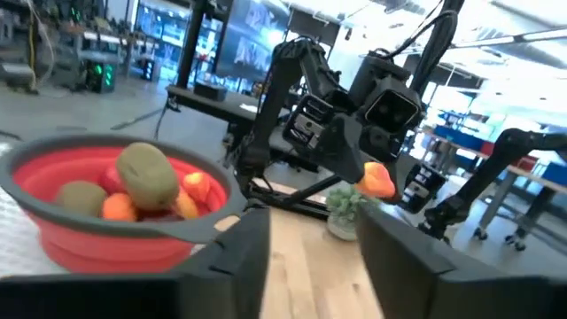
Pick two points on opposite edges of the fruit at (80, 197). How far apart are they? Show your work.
Real span ≈ 3.8 cm
Endpoints: (59, 190), (101, 204)
Span in pixels = √((101 - 59)² + (204 - 190)²) = 44 px
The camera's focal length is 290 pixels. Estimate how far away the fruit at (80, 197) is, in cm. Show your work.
Distance from the camera = focal length × real span / span in pixels = 290 × 3.8 / 44 = 25.0 cm
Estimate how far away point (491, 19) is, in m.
4.12
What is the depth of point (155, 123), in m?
3.77
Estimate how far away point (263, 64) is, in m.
1.47
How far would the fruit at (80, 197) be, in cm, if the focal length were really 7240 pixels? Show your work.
Distance from the camera = focal length × real span / span in pixels = 7240 × 3.8 / 44 = 625.3 cm
